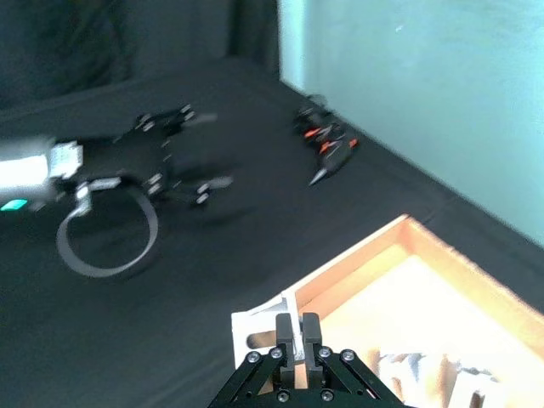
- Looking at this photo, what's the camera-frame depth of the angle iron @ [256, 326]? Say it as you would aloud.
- seventeen centimetres
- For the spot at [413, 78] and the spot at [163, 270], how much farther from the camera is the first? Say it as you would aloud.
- thirty-eight centimetres
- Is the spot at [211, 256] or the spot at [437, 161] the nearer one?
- the spot at [211, 256]
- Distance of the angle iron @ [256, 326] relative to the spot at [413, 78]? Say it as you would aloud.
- seventy-three centimetres
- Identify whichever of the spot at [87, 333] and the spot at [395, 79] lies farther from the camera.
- the spot at [395, 79]
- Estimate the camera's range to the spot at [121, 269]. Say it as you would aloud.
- thirty-one centimetres
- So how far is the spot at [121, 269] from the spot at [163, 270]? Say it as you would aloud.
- five centimetres
